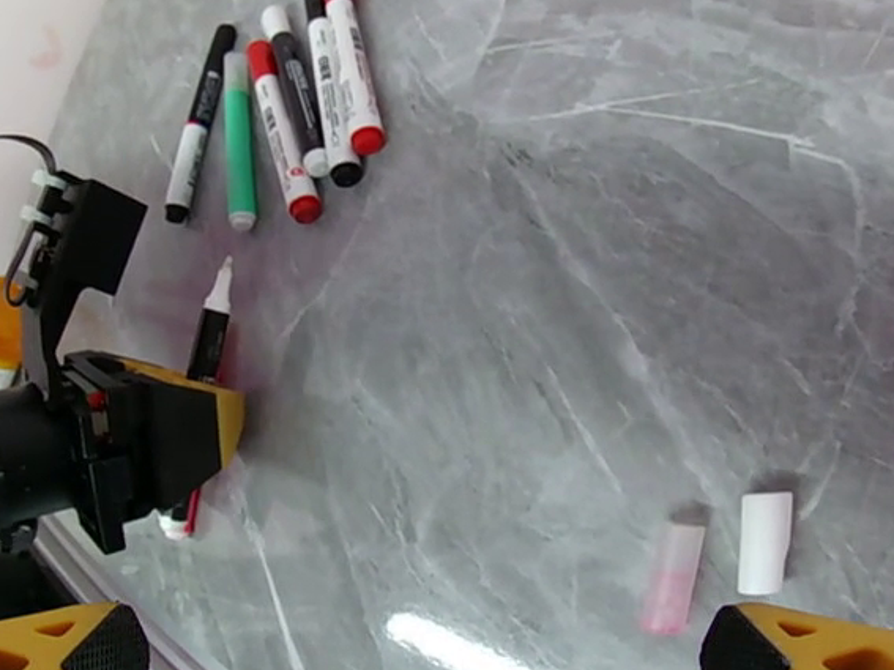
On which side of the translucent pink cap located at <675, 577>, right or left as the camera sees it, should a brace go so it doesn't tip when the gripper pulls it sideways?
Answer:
Left.
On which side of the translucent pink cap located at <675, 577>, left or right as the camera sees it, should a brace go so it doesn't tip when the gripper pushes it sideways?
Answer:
Right.
